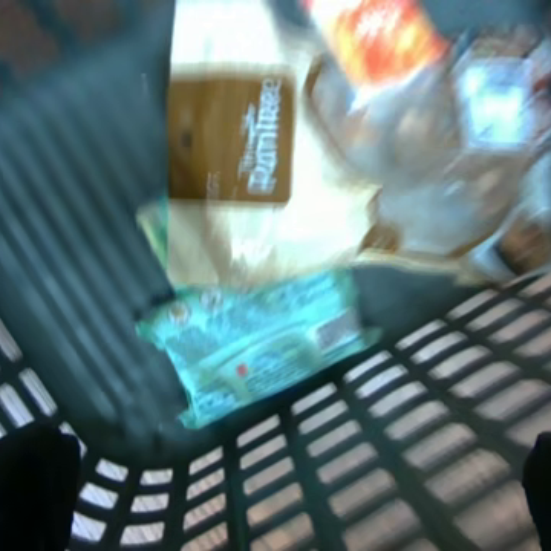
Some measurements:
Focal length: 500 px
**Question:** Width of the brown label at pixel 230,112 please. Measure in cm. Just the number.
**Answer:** 6.6

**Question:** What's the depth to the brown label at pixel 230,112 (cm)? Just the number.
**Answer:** 24.9

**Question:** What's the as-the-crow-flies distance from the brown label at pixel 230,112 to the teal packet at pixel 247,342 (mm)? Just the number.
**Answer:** 122

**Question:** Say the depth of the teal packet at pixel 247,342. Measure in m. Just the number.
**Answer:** 0.277

